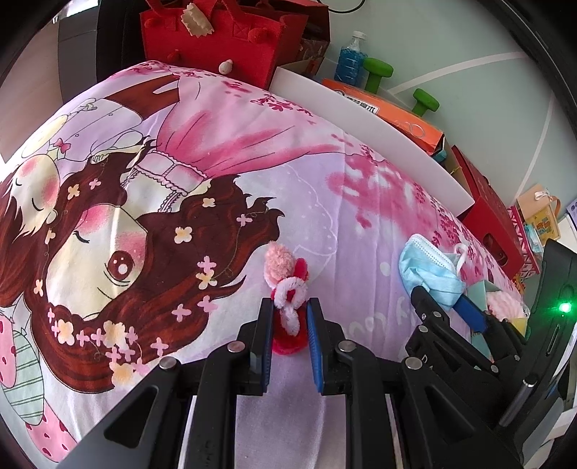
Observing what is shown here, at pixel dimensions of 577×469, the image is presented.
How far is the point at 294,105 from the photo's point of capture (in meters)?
0.264

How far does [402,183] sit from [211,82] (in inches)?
11.54

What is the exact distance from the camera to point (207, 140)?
0.573 ft

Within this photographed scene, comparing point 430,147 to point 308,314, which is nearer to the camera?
point 308,314

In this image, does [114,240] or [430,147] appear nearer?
[114,240]

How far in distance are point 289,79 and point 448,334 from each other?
0.360 meters

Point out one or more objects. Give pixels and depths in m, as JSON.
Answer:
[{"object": "cartoon-print bedsheet", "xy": [324, 202], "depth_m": 0.185}, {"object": "mask", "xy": [429, 267], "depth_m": 0.164}]

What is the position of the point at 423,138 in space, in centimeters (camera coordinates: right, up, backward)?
(20.5, 16.5, -25.6)

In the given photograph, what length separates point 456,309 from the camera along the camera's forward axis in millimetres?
166

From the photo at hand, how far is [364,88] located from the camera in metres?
0.426

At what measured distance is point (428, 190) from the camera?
306 mm

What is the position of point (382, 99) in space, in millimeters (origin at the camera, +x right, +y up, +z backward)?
(171, 267, -304)

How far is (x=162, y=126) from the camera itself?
161mm

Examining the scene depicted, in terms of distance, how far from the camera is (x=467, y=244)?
265 millimetres

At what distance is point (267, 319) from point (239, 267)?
0.155ft

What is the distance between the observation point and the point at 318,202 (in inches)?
7.16

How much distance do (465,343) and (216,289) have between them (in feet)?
0.526

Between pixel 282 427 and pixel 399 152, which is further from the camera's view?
pixel 399 152
